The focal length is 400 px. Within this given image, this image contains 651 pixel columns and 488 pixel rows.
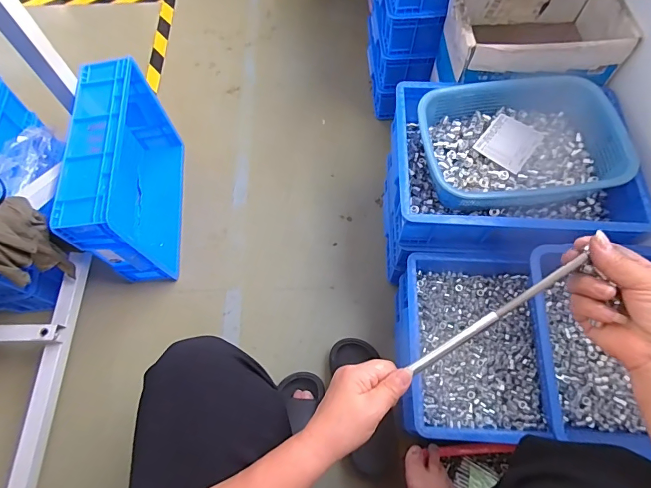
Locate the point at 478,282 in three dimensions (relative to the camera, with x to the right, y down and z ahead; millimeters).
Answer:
(290, 73, 757)

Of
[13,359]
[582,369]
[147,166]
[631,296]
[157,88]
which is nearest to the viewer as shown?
[631,296]

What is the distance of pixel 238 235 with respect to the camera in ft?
3.21

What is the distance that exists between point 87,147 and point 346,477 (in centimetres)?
79.4

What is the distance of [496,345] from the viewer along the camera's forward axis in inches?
27.59

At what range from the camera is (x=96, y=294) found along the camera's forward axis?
83.3cm

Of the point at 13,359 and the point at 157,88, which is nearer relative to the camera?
the point at 13,359

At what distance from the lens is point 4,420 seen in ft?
2.65

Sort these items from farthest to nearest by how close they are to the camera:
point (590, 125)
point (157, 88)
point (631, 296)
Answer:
point (157, 88), point (590, 125), point (631, 296)

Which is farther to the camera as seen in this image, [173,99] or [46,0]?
[46,0]

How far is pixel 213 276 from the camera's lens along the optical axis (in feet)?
3.08

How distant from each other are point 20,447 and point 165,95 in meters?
0.89

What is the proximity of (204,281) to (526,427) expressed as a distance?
2.310ft

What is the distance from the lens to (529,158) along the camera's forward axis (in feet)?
2.34

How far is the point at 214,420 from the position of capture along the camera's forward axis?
1.486 ft

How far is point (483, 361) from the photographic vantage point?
2.265 feet

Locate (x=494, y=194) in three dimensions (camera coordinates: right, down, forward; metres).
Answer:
(0.287, -0.083, 0.676)

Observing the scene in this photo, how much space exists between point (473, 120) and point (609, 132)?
22.6cm

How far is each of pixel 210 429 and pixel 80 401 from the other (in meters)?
0.48

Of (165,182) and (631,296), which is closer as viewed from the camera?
(631,296)

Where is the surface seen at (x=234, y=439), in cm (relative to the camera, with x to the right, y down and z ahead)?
(-10.6, 22.7, 45.7)

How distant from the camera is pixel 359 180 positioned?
3.399ft

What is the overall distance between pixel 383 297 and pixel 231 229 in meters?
0.41
